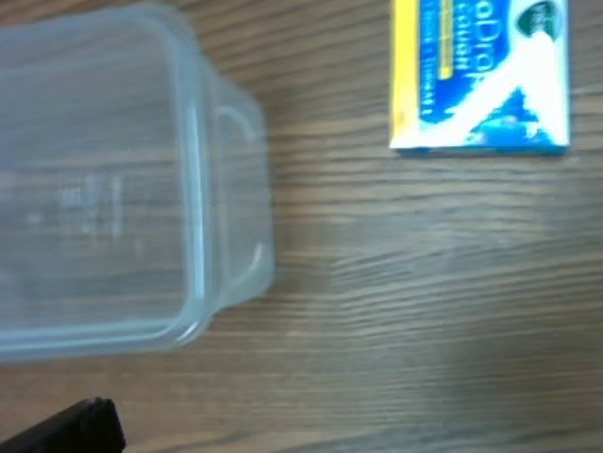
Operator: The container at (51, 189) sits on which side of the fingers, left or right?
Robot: left
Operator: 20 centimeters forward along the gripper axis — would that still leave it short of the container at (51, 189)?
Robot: yep
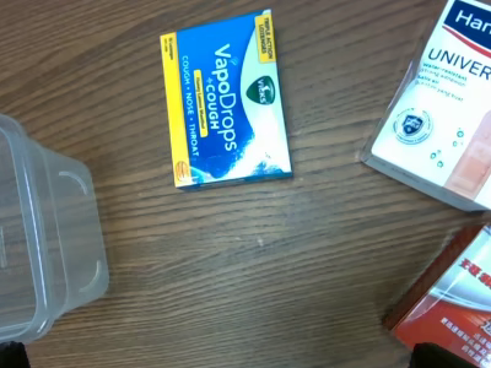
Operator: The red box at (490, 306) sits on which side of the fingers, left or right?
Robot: right
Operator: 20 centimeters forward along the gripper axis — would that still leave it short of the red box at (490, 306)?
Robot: nope
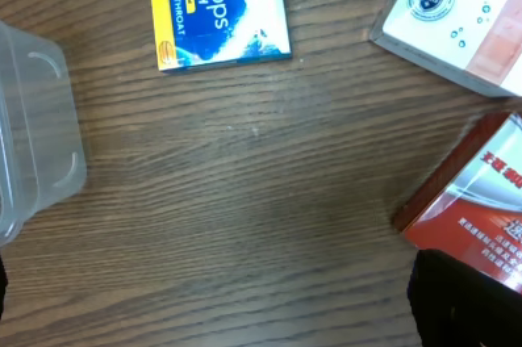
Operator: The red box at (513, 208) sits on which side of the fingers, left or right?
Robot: right
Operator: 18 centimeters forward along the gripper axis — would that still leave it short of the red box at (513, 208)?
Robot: nope
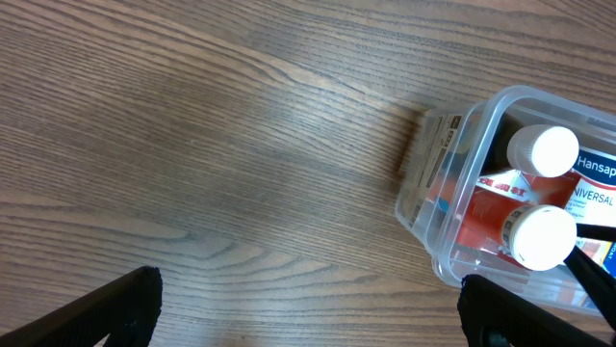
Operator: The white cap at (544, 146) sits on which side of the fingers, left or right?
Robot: right
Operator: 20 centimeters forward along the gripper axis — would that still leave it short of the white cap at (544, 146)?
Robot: nope
